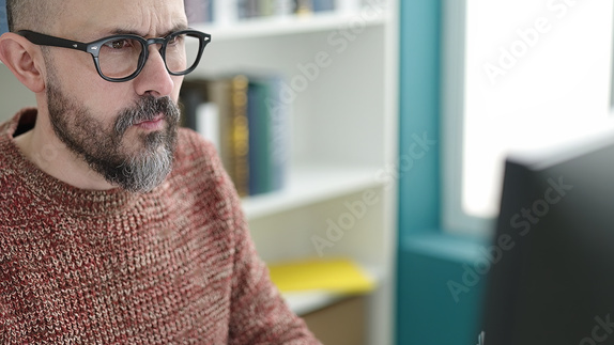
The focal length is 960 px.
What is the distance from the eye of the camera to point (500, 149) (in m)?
2.76

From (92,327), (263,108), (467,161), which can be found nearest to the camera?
(92,327)

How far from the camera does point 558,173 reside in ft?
1.91

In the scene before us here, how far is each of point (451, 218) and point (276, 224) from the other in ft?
1.73

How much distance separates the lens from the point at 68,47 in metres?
1.20

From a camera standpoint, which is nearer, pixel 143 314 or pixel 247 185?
pixel 143 314

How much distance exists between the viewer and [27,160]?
4.14 ft

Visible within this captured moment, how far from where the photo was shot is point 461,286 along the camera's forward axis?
2.64 meters

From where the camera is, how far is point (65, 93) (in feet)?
4.08

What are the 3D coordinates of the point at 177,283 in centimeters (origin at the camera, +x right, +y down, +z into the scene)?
(-19, 16, 136)

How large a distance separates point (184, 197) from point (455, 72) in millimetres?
1532

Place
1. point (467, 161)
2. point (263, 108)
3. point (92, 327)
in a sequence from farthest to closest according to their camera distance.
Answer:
point (467, 161), point (263, 108), point (92, 327)

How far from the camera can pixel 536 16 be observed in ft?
8.61

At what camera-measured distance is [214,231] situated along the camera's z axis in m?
1.44

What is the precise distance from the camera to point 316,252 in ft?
9.44

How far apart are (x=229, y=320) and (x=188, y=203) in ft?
0.63

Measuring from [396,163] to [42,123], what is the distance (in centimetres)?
156

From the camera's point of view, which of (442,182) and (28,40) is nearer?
(28,40)

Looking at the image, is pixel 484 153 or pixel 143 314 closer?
pixel 143 314

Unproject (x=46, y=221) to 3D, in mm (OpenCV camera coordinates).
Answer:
(-341, 64, 1236)

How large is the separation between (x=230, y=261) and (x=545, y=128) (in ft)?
4.82

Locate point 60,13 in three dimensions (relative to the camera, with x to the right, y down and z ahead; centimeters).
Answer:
(-32, -20, 121)

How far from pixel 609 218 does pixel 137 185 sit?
0.76 m
